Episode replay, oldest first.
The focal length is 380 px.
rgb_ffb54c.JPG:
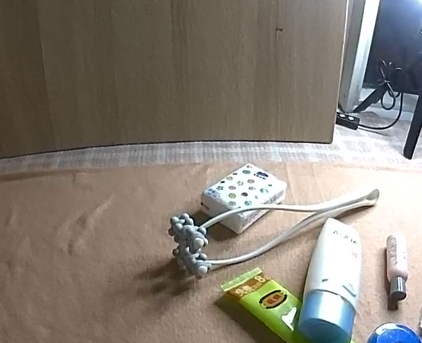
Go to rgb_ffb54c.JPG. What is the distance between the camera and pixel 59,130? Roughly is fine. 558 millimeters or so.
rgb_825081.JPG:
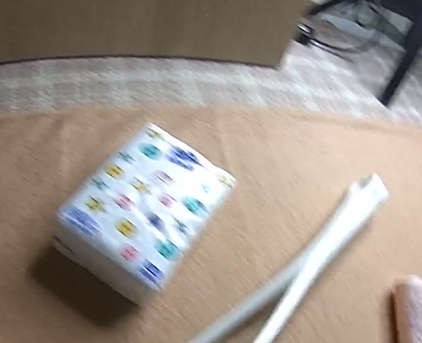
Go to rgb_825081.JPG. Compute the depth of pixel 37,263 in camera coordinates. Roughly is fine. Approximately 161 millimeters.
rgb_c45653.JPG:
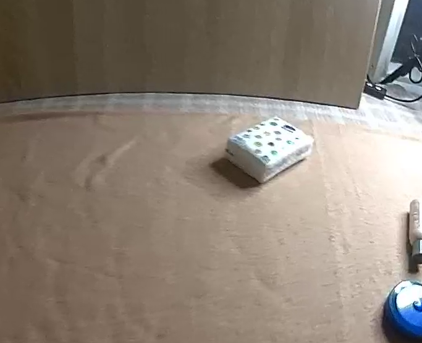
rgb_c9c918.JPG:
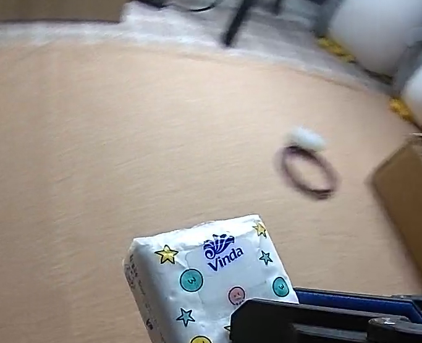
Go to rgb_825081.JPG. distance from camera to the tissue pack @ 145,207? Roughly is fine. It's about 162 millimeters away.
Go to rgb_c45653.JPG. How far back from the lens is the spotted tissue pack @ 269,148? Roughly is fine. 362 millimeters, roughly.
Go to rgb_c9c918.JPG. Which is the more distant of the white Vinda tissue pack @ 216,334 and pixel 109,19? Pixel 109,19, by depth.
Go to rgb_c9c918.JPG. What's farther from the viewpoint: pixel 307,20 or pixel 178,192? Pixel 307,20, I'd say.
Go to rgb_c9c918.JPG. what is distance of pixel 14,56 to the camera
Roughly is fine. Roughly 280 millimeters.
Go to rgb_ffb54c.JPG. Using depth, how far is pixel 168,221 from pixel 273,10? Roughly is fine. Around 295 millimeters, point to point.
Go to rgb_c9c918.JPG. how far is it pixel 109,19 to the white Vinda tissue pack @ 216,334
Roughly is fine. It comes to 334 millimeters.
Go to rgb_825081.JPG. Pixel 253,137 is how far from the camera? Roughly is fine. Maybe 249 millimeters.
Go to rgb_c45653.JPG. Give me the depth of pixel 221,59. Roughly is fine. Somewhere near 480 millimeters.
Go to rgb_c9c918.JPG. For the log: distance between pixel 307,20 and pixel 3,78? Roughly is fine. I'd say 470 millimeters.
